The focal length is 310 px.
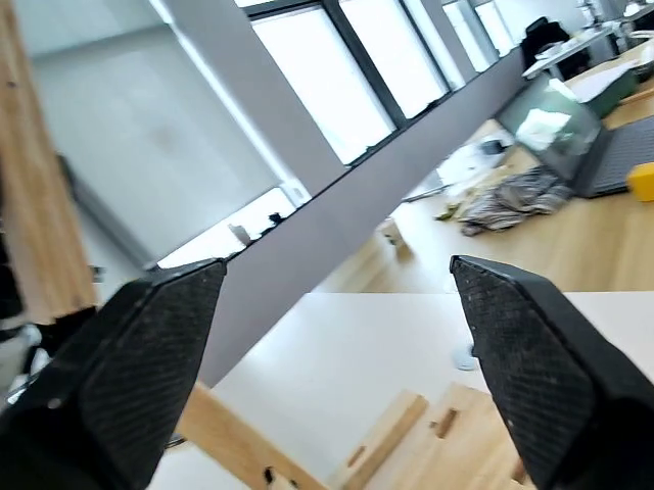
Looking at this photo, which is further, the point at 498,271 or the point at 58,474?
the point at 498,271

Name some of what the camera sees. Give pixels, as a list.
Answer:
- seat board [480, 460]

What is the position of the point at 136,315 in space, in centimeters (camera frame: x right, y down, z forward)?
(-3.8, 1.2, 6.0)

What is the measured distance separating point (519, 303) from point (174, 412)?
0.081m

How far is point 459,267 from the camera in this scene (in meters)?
0.097

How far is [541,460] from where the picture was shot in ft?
0.205

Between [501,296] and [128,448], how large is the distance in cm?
8.4

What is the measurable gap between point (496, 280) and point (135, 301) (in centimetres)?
8.0

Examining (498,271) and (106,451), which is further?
(498,271)

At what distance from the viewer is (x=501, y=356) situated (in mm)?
75

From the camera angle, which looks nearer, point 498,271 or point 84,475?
point 84,475

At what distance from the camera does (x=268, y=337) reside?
91.1 cm

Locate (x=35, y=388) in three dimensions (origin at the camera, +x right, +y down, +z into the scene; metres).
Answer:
(-0.047, 0.021, 0.049)

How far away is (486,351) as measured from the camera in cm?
8.2

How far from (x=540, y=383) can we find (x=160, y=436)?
0.081m

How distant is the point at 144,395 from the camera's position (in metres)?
0.063

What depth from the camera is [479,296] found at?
0.083 meters

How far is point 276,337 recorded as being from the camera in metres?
0.877
